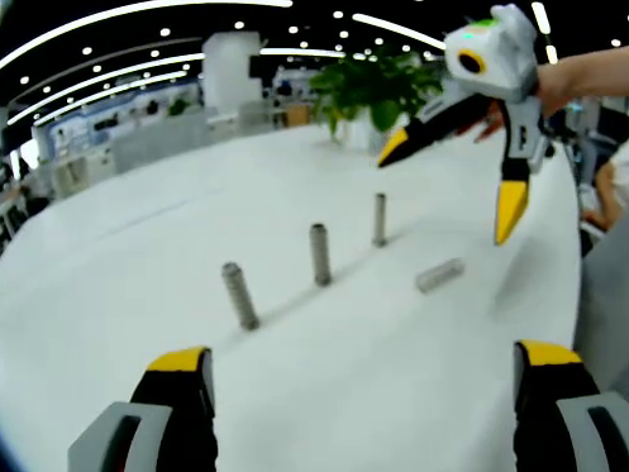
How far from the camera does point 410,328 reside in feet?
0.61

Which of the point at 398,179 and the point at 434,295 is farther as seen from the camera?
the point at 398,179

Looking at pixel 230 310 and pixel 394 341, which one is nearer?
pixel 394 341

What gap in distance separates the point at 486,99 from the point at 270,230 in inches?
11.37

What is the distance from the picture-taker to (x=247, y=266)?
278 millimetres

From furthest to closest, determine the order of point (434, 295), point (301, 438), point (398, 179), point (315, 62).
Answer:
1. point (315, 62)
2. point (398, 179)
3. point (434, 295)
4. point (301, 438)

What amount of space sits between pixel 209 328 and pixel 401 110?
632 mm

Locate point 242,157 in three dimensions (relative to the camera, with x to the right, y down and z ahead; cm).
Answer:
(-21.5, -22.3, 74.1)

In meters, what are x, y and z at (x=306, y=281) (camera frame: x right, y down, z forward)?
(-0.008, 0.042, 0.249)

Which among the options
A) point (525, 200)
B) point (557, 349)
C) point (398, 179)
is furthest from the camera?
point (398, 179)

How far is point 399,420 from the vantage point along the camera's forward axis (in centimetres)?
12.4

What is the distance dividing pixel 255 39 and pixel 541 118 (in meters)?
5.56

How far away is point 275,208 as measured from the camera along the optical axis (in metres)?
0.40

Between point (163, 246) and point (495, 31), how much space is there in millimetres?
434

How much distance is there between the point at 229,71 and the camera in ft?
13.63

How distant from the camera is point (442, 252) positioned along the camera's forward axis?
26.5 cm

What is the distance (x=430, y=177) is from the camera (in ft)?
1.56

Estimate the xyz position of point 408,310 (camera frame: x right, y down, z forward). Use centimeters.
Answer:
(7.4, 6.1, 20.2)

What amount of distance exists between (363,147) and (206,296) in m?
0.60

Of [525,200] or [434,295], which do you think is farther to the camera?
[434,295]

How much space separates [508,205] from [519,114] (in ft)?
0.28

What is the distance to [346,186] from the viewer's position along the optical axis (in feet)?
1.51

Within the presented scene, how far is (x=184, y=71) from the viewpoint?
438.2 centimetres
